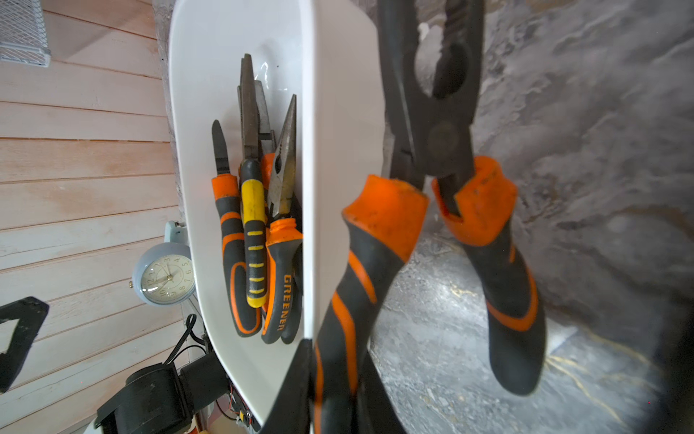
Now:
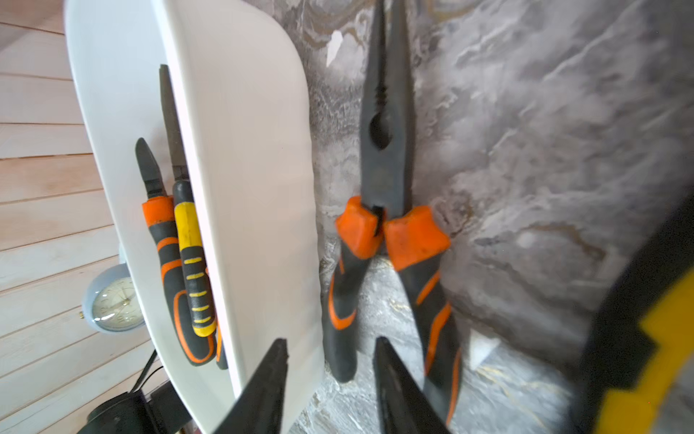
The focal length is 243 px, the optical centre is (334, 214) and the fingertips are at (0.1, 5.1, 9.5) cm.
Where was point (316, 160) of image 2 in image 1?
[386, 146]
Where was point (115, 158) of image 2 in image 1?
[191, 137]
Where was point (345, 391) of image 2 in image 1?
[387, 379]
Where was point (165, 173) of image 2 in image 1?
[231, 154]
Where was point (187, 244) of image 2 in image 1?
[251, 217]
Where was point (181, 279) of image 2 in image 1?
[240, 251]
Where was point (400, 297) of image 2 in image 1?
[463, 282]
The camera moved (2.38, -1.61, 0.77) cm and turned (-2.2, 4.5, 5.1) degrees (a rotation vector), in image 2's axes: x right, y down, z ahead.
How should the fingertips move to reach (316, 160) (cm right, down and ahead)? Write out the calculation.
In image 1: (386, 146)
Lens distortion: small
Corrected for the turn = (386, 146) rotated by (2.2, -4.5, -5.1) degrees = (360, 133)
Parallax in x = 360 - 316 = 44 px
Pixels from centre = 360 - 334 = 26 px
Depth = (focal length * move right - pixels from centre * move ahead) / parallax = (243 * 2.38 - 26 * 0.77) / 44 = (578.34 - 20.02) / 44 = 558.32 / 44 = 12.7 cm
Right of the camera ~ -0.9 cm
Down from the camera ~ -2.6 cm
Offset = (right, down, depth) - fingertips = (-0.9, -2.6, 12.7) - (0.1, 5.1, 9.5) = (-1.0, -7.7, 3.2) cm
Between the fingers? no
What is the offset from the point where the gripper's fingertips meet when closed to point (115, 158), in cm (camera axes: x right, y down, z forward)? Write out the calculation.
In image 1: (191, 137)
Lens distortion: small
Corrected for the turn = (191, 137) rotated by (2.2, -4.5, -5.1) degrees = (155, 137)
Parallax in x = 155 - 115 = 40 px
Pixels from centre = 155 - 334 = -179 px
Depth = (focal length * move right - pixels from centre * move ahead) / parallax = (243 * 2.38 - (-179) * 0.77) / 40 = (578.34 - (-137.83)) / 40 = 716.17 / 40 = 17.9 cm
Right of the camera ~ -16.2 cm
Down from the camera ~ -3.8 cm
Offset = (right, down, depth) - fingertips = (-16.2, -3.8, 17.9) - (0.1, 5.1, 9.5) = (-16.3, -8.9, 8.4) cm
Between the fingers? no
